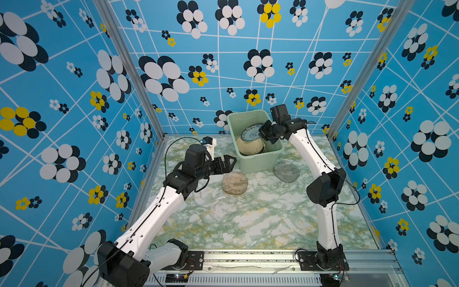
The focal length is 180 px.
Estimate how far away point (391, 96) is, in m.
0.781
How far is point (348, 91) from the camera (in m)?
1.003
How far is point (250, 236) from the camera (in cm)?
82.1
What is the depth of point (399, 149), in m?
0.743
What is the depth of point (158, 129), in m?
1.198
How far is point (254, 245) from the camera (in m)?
0.791
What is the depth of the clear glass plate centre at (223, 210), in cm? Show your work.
Actual span ≈ 12.4 cm
Endpoints: (214, 219), (232, 201)
Span in pixels = √((232 − 214)² + (219 − 201)²) = 25 px
Depth = focal length × actual span ÷ span in pixels = 180 × 12.4 ÷ 25 = 89.3 cm
